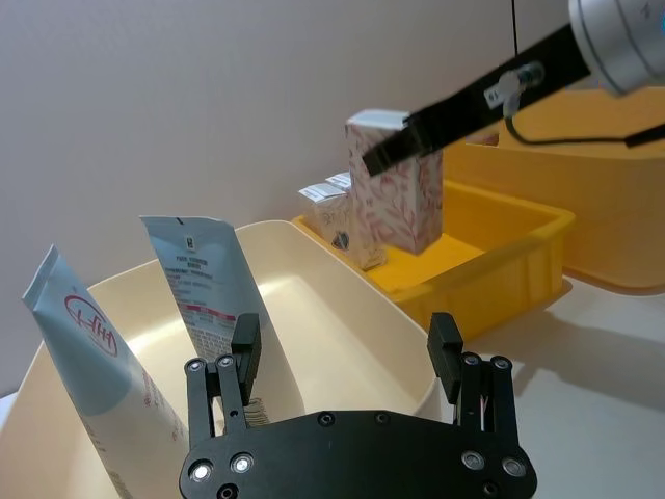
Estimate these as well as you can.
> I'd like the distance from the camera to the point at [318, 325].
399 mm
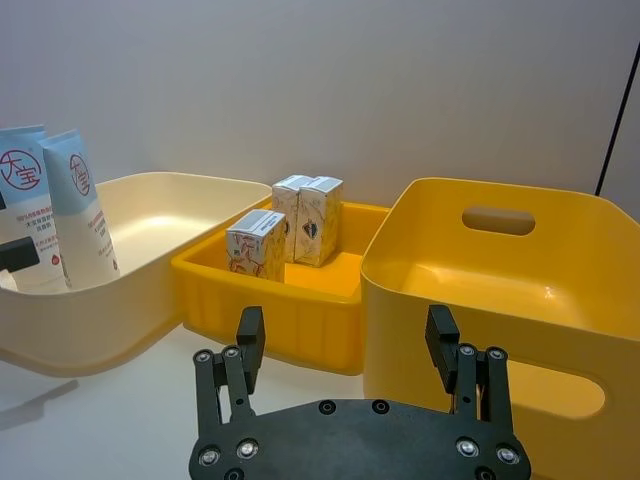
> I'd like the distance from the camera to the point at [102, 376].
318 mm
